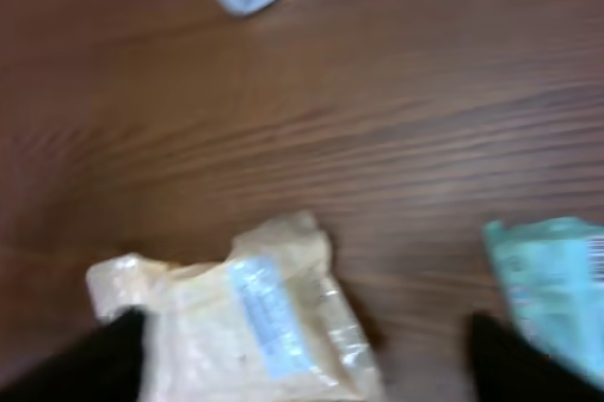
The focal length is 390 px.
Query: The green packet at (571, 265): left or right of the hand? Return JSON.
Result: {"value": "right"}
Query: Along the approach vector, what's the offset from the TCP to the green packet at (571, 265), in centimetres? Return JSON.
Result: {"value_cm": 10}
